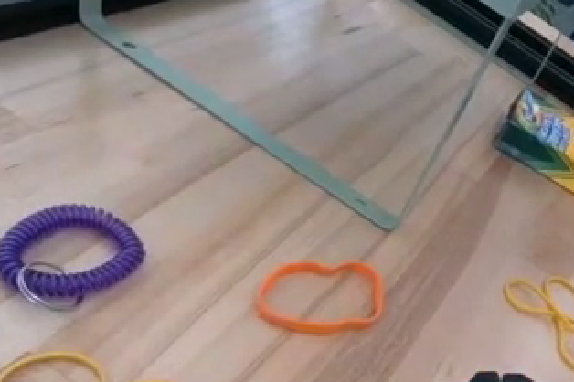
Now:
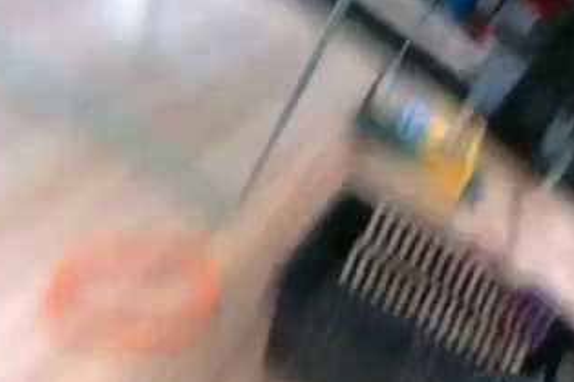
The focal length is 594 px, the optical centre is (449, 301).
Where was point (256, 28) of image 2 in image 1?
[408, 56]
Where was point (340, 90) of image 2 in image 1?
[483, 108]
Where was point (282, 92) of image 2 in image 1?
[431, 114]
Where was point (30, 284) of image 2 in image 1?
[240, 291]
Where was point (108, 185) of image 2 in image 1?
[294, 207]
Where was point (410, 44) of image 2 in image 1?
[550, 56]
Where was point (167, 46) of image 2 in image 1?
[335, 81]
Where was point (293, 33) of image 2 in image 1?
[439, 58]
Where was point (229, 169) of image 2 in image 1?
[388, 188]
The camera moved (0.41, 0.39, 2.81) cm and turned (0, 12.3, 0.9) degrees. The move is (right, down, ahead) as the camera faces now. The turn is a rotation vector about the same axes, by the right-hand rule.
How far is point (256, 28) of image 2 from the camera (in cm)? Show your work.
In image 1: (408, 56)
Lens distortion: small
Corrected for the turn = (408, 56) rotated by (0, -12.3, -0.9) degrees = (272, 48)
Shift in y = 48 - 28 = 20 px
Pixels from centre = 48 - 301 = -253 px
Depth = (focal length × move down - pixels from centre × move ahead) / shift = (594 × 0.39 - (-253) × 2.81) / 20 = (231.66 - (-710.93)) / 20 = 942.59 / 20 = 47.1 cm
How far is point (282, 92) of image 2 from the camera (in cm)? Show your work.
In image 1: (431, 114)
Lens distortion: small
Corrected for the turn = (431, 114) rotated by (0, -12.3, -0.9) degrees = (297, 110)
Shift in y = 110 - 92 = 18 px
Pixels from centre = 110 - 301 = -191 px
Depth = (focal length × move down - pixels from centre × move ahead) / shift = (594 × 0.39 - (-191) × 2.81) / 18 = (231.66 - (-536.71)) / 18 = 768.37 / 18 = 42.7 cm
